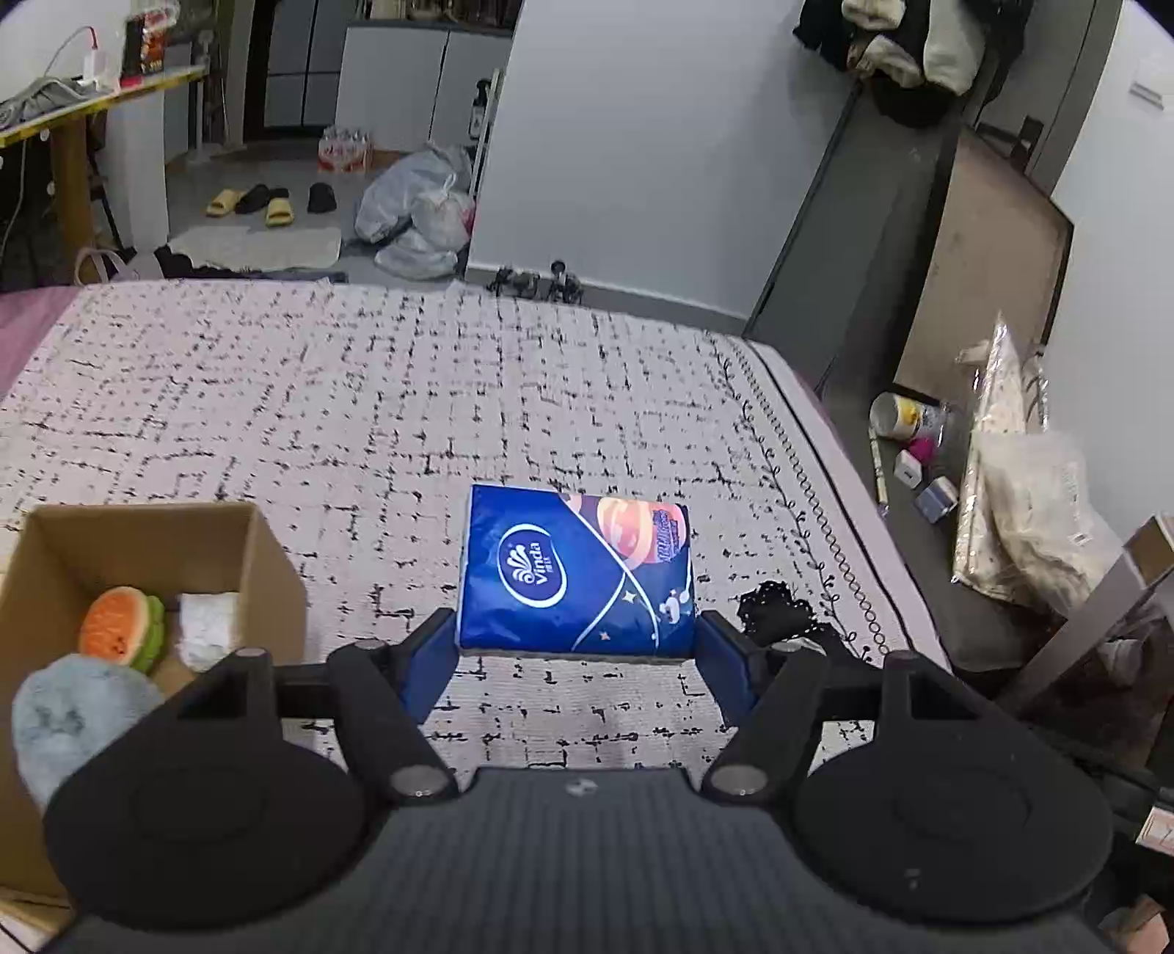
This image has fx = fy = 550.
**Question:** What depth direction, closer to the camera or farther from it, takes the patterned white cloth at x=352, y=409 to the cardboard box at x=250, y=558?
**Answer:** closer

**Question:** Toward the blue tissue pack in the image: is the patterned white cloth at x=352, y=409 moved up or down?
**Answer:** down

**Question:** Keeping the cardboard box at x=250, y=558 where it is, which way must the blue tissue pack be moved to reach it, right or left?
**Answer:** left

